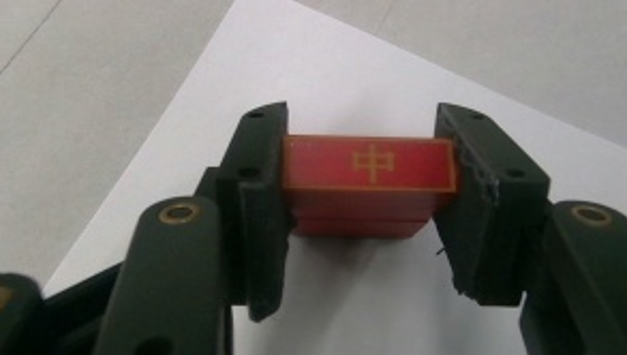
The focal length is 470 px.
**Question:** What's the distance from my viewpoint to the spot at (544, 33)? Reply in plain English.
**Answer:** The estimated depth of the spot at (544, 33) from the camera is 5.7 in.

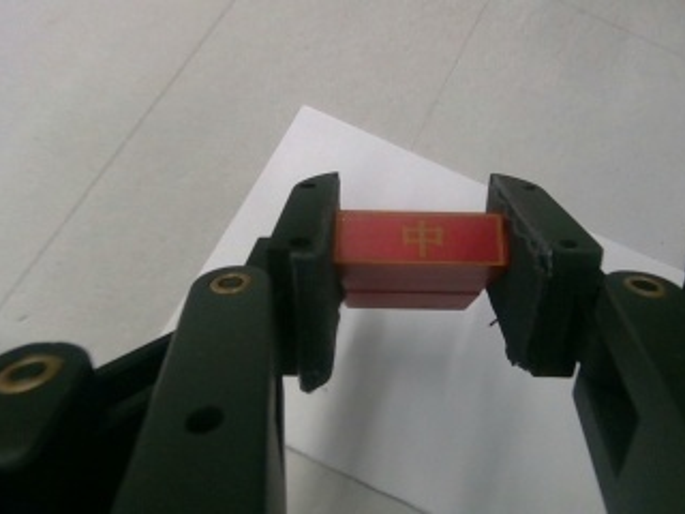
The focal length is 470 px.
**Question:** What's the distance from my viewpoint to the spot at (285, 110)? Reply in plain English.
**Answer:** The estimated depth of the spot at (285, 110) from the camera is 6.9 in.

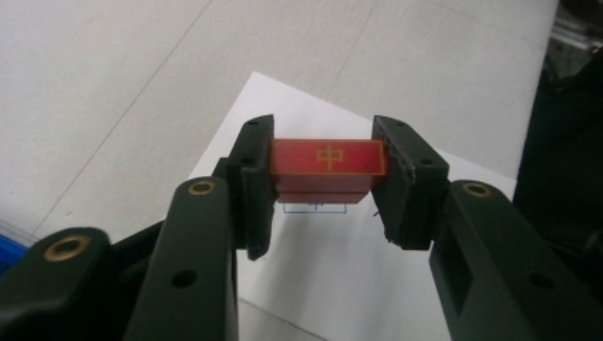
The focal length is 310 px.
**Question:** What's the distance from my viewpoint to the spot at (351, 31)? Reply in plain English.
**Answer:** The estimated depth of the spot at (351, 31) from the camera is 7.3 in.

